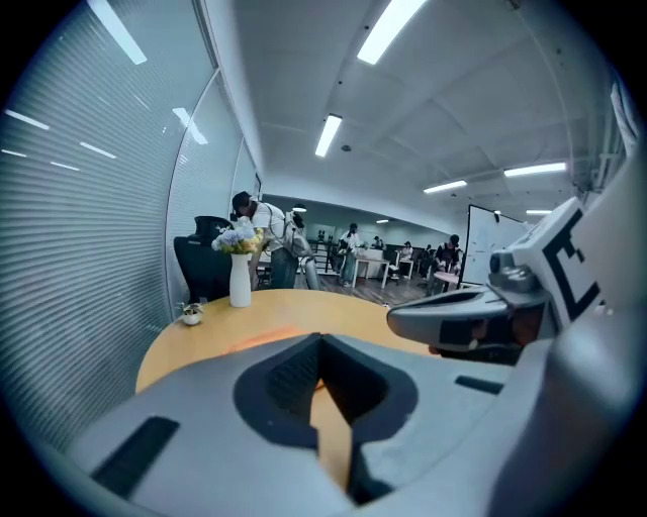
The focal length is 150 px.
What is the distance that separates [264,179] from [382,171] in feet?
10.738

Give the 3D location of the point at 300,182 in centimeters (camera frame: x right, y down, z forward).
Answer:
(-51.3, -195.2, 364.0)

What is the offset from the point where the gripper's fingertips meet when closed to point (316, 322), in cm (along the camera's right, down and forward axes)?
(-2.3, 20.3, 46.7)

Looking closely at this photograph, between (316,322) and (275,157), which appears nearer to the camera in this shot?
(316,322)

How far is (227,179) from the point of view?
1484 millimetres

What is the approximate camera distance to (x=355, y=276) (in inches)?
137.23

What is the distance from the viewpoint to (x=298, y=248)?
118.6 centimetres

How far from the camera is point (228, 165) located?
4.648 feet

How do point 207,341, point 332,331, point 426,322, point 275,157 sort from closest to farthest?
point 426,322
point 207,341
point 332,331
point 275,157

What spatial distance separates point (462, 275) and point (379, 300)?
5.534ft

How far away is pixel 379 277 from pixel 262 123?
189.55 inches

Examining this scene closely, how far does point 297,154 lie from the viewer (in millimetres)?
3386

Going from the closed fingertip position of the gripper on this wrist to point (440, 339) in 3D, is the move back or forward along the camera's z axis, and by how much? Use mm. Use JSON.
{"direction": "back", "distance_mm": 28}

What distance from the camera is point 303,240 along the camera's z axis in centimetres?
118.9

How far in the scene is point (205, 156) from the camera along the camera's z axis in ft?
3.017

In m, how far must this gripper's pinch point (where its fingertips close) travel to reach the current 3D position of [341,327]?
0.497

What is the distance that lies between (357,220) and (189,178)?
4.627 metres

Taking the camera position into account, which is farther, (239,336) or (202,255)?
(202,255)

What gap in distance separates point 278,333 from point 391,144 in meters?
4.167

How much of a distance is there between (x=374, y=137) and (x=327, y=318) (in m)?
3.831

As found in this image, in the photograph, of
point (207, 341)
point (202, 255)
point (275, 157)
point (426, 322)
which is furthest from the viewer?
point (275, 157)

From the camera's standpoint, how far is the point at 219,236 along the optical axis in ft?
1.714

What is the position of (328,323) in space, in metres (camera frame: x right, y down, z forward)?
(0.029, 0.261, 0.577)

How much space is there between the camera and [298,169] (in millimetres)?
3521

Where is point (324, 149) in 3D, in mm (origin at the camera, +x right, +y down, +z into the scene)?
(60, -2028, 2488)

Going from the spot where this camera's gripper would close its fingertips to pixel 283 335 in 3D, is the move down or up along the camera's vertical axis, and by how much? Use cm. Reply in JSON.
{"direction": "down", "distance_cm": 16.9}

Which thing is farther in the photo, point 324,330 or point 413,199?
point 413,199
